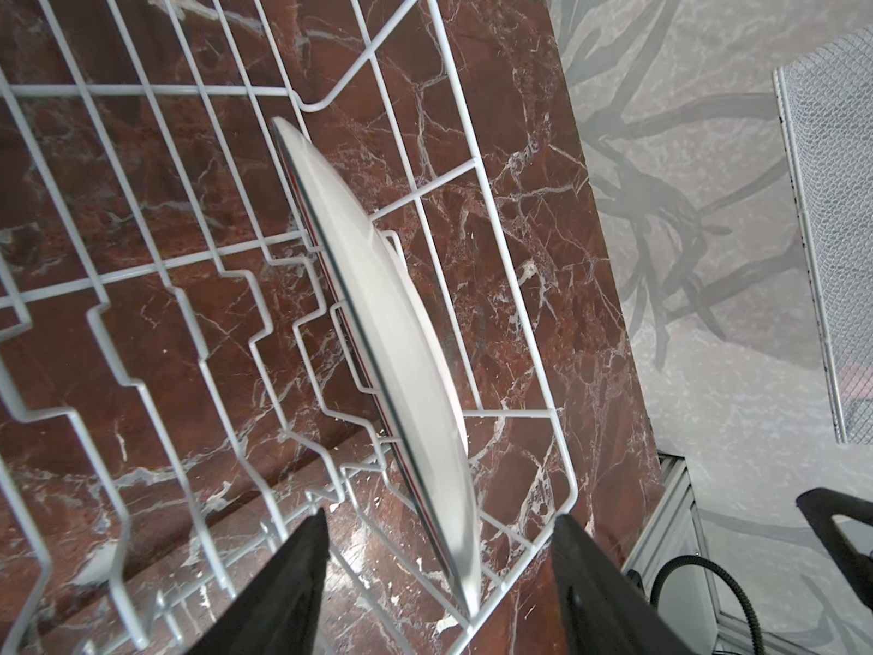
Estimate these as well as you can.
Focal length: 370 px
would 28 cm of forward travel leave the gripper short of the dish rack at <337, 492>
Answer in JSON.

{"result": false}

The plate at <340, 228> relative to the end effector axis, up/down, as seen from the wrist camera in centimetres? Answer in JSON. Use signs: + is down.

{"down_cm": -6.8}

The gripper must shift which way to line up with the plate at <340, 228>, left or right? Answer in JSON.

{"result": "left"}

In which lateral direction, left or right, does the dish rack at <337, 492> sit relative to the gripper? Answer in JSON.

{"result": "left"}

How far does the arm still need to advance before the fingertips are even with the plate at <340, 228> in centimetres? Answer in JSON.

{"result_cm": 2.5}

